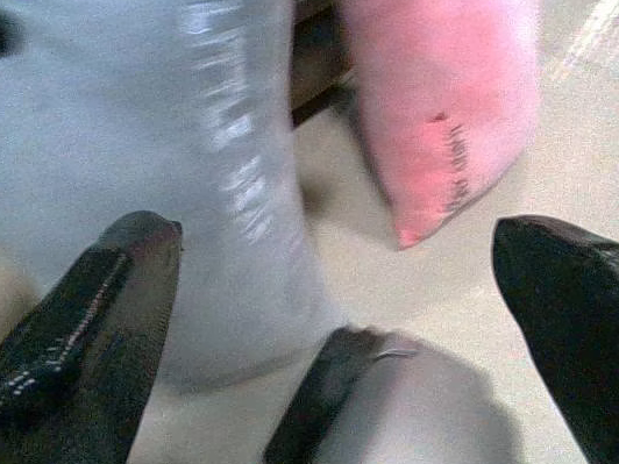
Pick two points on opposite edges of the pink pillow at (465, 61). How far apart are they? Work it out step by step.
True size: about 18.6 cm
Opposite edges: (360, 85), (536, 45)
Size in the image = sqrt((536 - 360)^2 + (85 - 45)^2) = 180 px
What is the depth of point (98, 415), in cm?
6.6
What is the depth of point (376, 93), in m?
0.466
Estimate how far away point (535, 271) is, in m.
0.088
